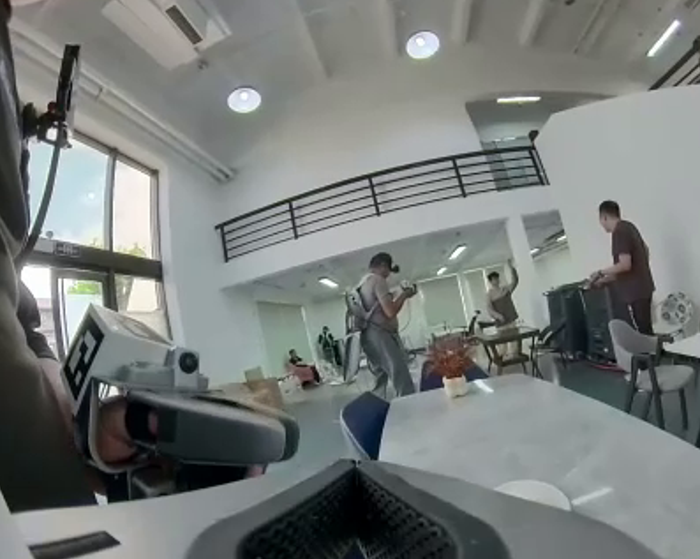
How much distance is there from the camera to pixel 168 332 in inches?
143.18

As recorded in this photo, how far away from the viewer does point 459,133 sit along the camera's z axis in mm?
4424

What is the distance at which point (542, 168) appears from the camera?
4092 millimetres

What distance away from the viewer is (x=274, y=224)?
4.87 meters

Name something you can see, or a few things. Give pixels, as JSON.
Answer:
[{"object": "plate", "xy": [536, 492]}]

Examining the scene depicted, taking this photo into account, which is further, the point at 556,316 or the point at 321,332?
the point at 321,332

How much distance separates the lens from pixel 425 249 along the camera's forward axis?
203.21 inches

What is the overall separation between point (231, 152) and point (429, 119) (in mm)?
3872

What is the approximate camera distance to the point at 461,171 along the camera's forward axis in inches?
173.09

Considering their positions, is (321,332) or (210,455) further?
(321,332)

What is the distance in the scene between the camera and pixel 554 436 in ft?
1.56

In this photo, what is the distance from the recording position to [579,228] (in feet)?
10.98

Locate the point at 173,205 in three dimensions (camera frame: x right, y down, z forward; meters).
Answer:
(-2.886, -1.317, 4.027)

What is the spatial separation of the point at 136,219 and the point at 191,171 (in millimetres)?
1432

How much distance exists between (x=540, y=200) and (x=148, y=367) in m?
5.30

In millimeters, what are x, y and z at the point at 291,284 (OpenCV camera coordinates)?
(-1285, 97, 5875)

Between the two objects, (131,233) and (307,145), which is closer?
(131,233)

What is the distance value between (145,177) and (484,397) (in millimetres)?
5598
